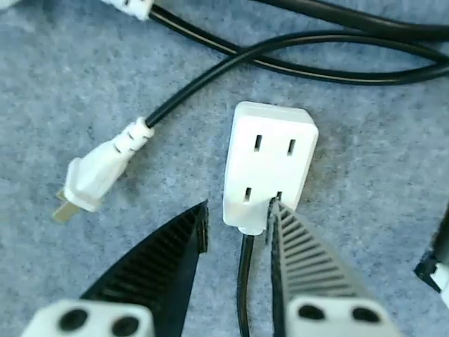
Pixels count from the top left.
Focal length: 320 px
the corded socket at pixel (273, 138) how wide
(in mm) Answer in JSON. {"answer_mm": 36}
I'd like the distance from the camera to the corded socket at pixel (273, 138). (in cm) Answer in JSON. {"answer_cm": 13.5}
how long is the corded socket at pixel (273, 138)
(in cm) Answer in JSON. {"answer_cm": 6.2}
